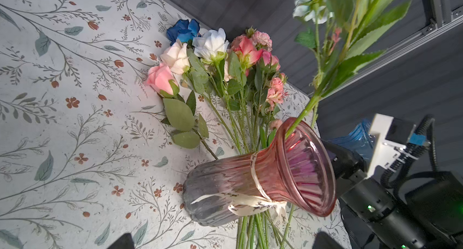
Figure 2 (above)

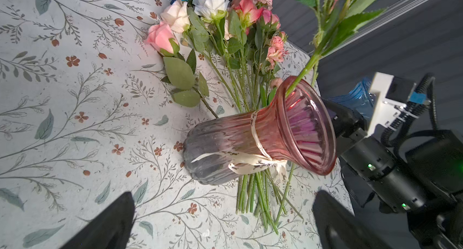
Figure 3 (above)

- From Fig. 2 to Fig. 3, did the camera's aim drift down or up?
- Down
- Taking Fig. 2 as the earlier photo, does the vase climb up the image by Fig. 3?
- Yes
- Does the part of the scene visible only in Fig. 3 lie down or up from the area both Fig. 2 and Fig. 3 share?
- Down
